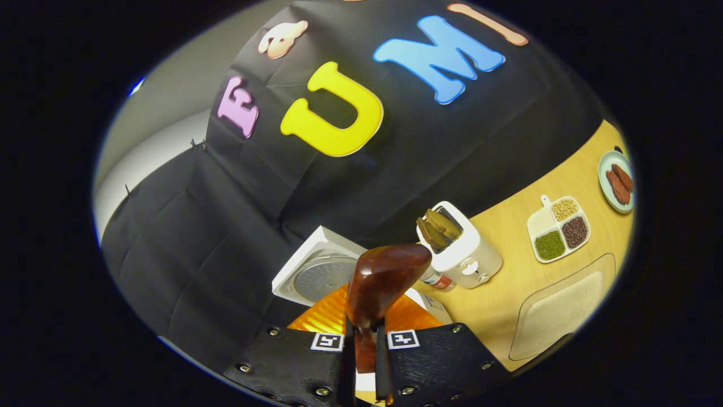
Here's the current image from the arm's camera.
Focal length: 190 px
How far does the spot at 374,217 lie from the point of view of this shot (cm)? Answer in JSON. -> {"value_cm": 69}
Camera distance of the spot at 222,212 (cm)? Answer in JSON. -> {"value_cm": 71}
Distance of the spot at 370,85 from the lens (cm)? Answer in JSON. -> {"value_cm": 41}
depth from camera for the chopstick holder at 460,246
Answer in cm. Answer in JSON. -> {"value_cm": 32}
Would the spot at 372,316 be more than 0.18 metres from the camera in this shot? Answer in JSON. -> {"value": false}
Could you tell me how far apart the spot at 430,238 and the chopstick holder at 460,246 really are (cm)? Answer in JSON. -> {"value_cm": 7}
